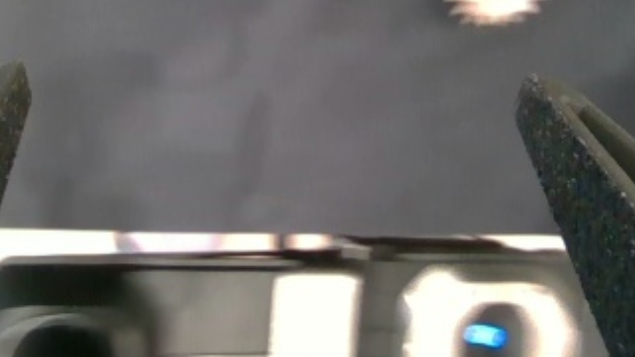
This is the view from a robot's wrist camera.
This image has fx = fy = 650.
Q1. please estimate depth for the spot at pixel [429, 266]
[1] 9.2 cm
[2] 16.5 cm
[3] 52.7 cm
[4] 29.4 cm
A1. 3

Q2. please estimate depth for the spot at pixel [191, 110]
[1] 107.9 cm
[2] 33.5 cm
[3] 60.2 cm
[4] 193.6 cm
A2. 2

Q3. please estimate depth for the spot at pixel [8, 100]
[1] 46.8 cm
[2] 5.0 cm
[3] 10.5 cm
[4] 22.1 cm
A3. 3

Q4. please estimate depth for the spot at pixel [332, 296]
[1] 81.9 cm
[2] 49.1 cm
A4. 2

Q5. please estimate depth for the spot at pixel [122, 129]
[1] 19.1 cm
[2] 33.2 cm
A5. 2

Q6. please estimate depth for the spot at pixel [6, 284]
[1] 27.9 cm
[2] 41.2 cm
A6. 2

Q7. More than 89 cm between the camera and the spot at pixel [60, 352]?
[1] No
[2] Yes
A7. 1

